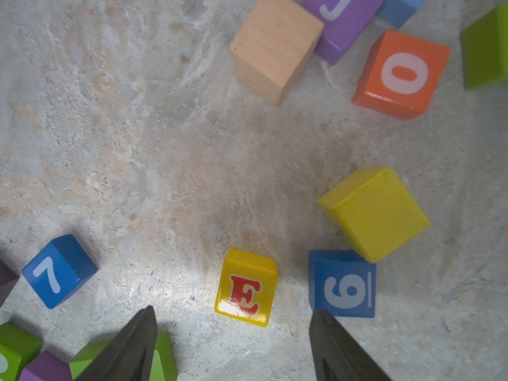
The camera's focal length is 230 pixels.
### From the camera's view, if a tape measure were pulled out from the plain yellow cube @ [370, 205] to reach the gripper, which way would it extend, left or right?
Left

### Does a band rising from the image's bottom edge touch the block @ [407, 61] before it touches the plain yellow cube @ [370, 205]?
No

